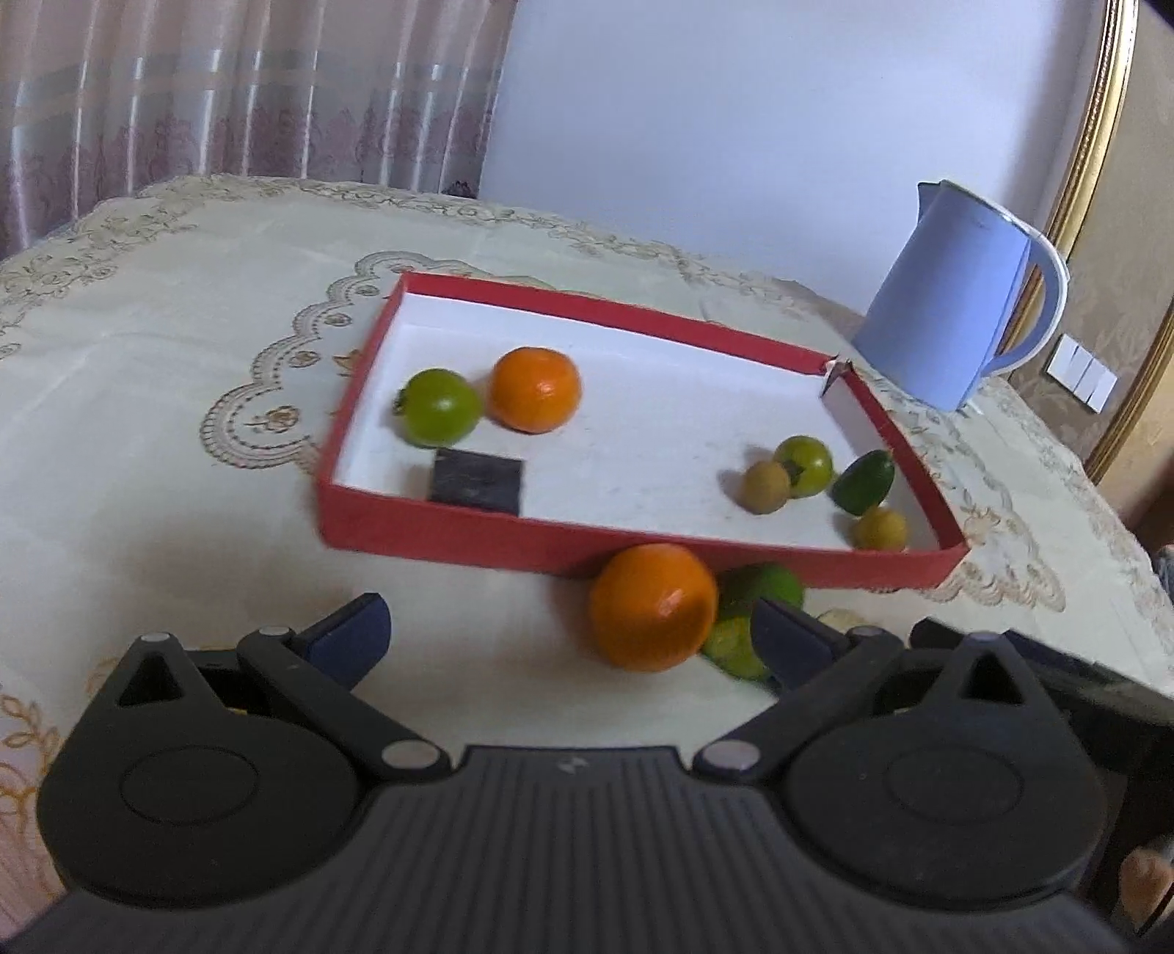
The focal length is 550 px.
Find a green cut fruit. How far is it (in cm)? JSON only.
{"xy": [866, 481], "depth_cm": 27.3}
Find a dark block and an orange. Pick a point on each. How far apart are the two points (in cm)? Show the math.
Dark block: pixel (467, 478), depth ≈ 18.4 cm
Orange: pixel (654, 597), depth ≈ 16.3 cm
Difference across the image ≈ 7.1 cm
Depth difference = 18.4 − 16.3 = 2.1 cm
Straight-line distance = √(difference across the image² + depth difference²) = √(7.1² + 2.1²) = 7.4 cm
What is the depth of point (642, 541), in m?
0.184
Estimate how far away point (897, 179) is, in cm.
83.6
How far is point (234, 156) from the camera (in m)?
0.689
